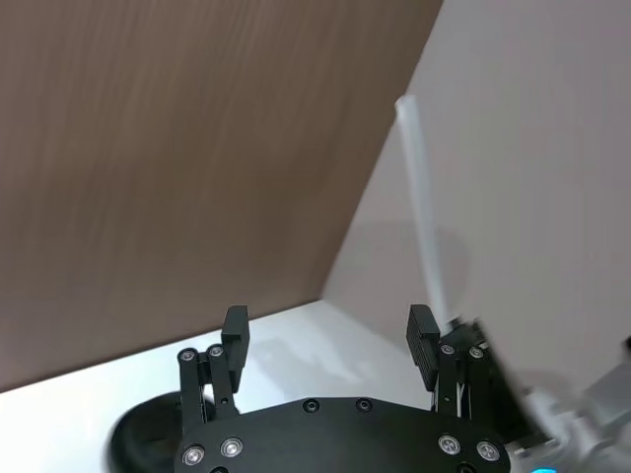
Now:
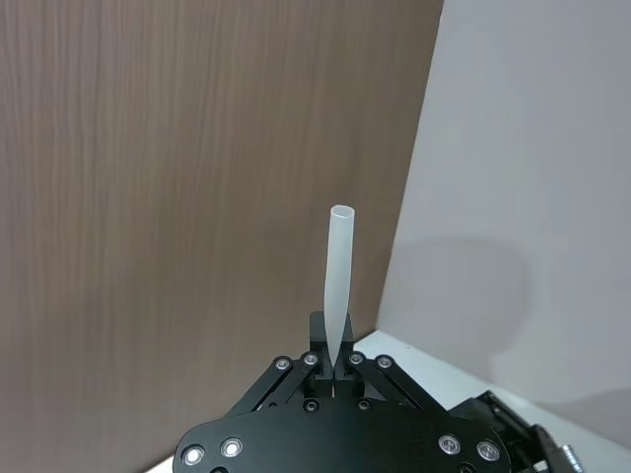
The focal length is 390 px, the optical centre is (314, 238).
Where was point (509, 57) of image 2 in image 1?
[484, 73]
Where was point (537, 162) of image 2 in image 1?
[490, 167]
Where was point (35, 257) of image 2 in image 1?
[61, 106]
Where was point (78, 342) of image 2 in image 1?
[73, 207]
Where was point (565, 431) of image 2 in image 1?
hidden
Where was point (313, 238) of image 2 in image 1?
[290, 188]
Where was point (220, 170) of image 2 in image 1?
[232, 90]
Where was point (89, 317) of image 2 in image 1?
[89, 186]
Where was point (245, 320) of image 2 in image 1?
[217, 245]
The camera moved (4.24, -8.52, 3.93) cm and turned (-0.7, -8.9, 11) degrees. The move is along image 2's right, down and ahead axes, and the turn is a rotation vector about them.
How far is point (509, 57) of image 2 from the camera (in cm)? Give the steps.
Match in image 1: (484, 73)
Lens distortion: small
Corrected for the turn = (484, 73) rotated by (0.7, 8.9, -11) degrees = (523, 16)
Shift in y = 16 - 57 = -41 px
Pixels from centre = 16 - 238 = -222 px
Depth = (focal length · move down - pixels from centre · move ahead) / shift = (390 · (-8.52) - (-222) · 3.93) / (-41) = (-3322.8 - (-872.46)) / (-41) = -2450.34 / (-41) = 59.8 cm
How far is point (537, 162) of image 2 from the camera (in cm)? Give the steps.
Match in image 1: (490, 167)
Lens distortion: small
Corrected for the turn = (490, 167) rotated by (0.7, 8.9, -11) degrees = (550, 114)
Shift in y = 114 - 162 = -48 px
Pixels from centre = 114 - 238 = -124 px
Depth = (focal length · move down - pixels from centre · move ahead) / shift = (390 · (-8.52) - (-124) · 3.93) / (-48) = (-3322.8 - (-487.32)) / (-48) = -2835.48 / (-48) = 59.1 cm
